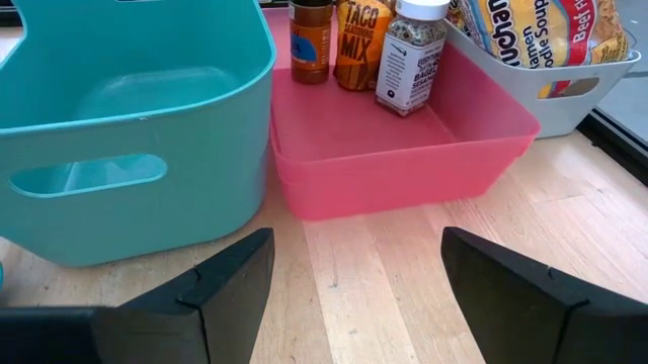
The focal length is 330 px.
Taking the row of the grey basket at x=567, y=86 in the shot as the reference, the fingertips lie below it.
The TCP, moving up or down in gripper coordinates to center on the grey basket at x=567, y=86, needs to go 3.7 centimeters up.
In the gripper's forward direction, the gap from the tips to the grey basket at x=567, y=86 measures 18.7 centimeters.
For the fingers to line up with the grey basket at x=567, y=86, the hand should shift 19.2 centimeters to the right.
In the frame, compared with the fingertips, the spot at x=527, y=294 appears lower.
